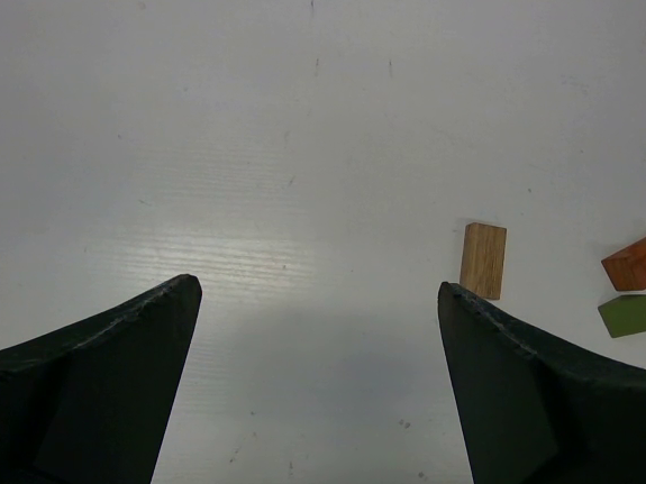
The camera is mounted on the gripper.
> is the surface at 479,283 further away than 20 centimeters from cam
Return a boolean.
True
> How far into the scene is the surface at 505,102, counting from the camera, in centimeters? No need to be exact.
39
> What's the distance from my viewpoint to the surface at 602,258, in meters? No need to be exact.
0.38
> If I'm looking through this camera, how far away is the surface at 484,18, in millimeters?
396
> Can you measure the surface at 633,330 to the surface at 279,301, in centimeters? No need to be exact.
29
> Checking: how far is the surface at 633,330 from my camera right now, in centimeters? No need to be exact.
36
